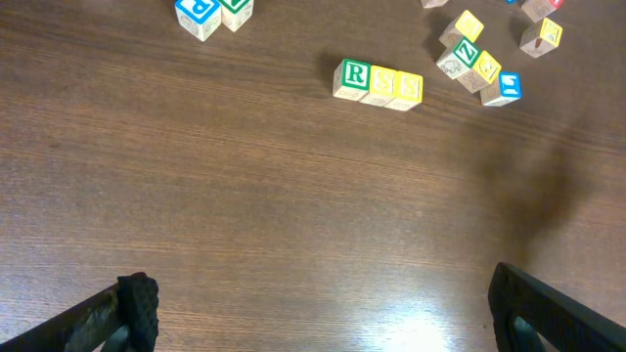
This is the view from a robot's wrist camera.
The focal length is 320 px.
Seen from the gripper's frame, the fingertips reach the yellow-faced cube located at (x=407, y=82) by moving one hundred millimetres to the right, fourteen millimetres up and two hundred seventy-six millimetres forward.
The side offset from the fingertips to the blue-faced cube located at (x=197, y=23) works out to one hundred six millimetres to the left.
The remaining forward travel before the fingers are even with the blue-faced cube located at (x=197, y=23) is two hundred fifty-one millimetres.
